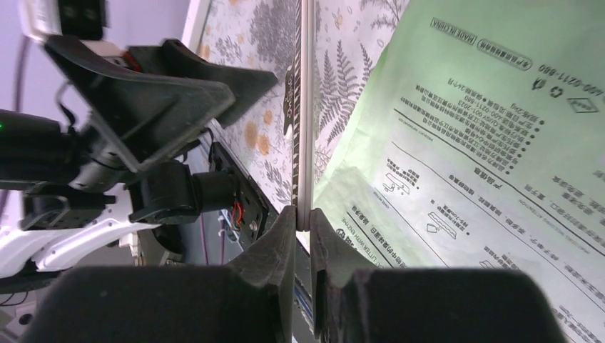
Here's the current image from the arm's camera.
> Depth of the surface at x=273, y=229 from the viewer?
11.1 cm
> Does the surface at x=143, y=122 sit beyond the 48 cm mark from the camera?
no
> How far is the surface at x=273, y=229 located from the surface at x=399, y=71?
14.9 cm
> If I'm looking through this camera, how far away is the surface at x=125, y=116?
20.6 cm
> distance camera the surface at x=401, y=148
22.5 cm
